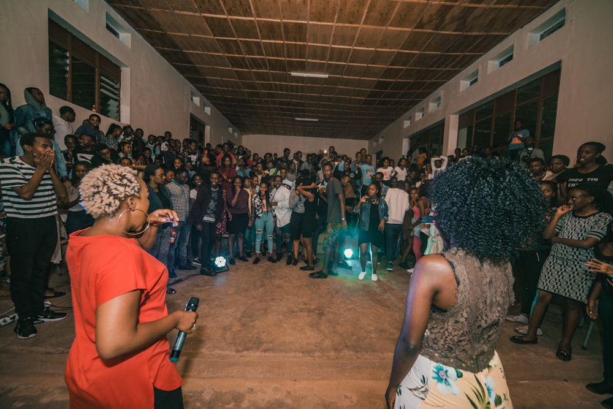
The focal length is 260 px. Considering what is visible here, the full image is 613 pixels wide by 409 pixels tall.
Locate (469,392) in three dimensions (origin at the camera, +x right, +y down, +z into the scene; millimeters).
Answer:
(698, 804, 1130)

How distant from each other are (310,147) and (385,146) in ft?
21.2

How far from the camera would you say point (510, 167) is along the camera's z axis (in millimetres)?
1215

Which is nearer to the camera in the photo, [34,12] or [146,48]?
[34,12]

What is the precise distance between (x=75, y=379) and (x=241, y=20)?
7.90m

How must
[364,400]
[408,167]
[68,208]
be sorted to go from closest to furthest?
[364,400] < [68,208] < [408,167]

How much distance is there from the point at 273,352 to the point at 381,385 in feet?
3.83

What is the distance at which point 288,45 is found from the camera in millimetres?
7918

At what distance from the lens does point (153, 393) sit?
118 cm

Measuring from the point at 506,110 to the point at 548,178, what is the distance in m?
3.83

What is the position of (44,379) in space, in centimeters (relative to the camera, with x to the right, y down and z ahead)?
(-261, 174, 263)

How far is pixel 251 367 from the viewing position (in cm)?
278

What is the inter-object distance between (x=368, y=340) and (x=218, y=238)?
3822 millimetres

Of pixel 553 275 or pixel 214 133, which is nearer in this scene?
pixel 553 275

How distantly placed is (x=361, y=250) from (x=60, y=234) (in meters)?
5.45

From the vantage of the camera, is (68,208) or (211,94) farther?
(211,94)

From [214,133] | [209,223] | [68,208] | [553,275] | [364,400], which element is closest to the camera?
[364,400]

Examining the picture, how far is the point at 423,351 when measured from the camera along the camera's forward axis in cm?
123

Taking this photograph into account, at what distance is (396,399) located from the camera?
50.1 inches

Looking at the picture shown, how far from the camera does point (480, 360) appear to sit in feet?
3.87

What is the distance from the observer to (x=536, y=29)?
21.2ft

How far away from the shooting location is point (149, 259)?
3.92ft

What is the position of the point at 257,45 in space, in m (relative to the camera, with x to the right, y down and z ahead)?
(-1.47, -4.78, 7.96)
